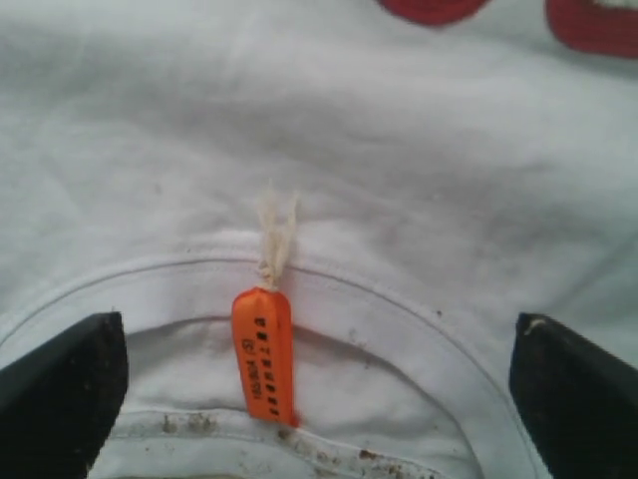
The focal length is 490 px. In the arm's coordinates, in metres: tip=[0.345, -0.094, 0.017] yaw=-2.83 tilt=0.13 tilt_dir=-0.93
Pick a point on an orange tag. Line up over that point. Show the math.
Orange tag: pixel (262, 318)
Going straight down, the gripper lands at: (326, 302)
Offset right in the image ≈ -0.017 m
Offset up in the image ≈ 0.002 m
Image right, in the arm's axes = (cos(yaw), sin(yaw)) = (cos(-2.83), sin(-2.83)) = (-0.952, -0.307)
Image up, in the arm's axes = (-sin(yaw), cos(yaw)) = (0.307, -0.952)
Move = offset right · image right + offset up · image up = -0.017 · (-0.952, -0.307) + 0.002 · (0.307, -0.952) = (0.017, 0.003) m
New position = tip + move = (0.345, -0.094) + (0.017, 0.003) = (0.362, -0.091) m
Distance to move = √(0.017² + 0.003²) = 0.017 m
Lined up before moving (within 0.02 m)? 0.017 < 0.02, so yes
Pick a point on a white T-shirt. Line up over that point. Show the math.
White T-shirt: pixel (460, 159)
Going straight down, the gripper lands at: (326, 302)
Offset right in the image ≈ 0.036 m
Offset up in the image ≈ 0.044 m
Image right, in the arm's axes = (cos(yaw), sin(yaw)) = (cos(-2.83), sin(-2.83)) = (-0.952, -0.307)
Image up, in the arm's axes = (-sin(yaw), cos(yaw)) = (0.307, -0.952)
Move = offset right · image right + offset up · image up = 0.036 · (-0.952, -0.307) + 0.044 · (0.307, -0.952) = (-0.021, -0.053) m
New position = tip + move = (0.345, -0.094) + (-0.021, -0.053) = (0.324, -0.147) m
Distance to move = √((-0.021)² + (-0.053)²) = 0.057 m
Lined up before moving (within 0.02 m)? 0.057 ≥ 0.02, so no
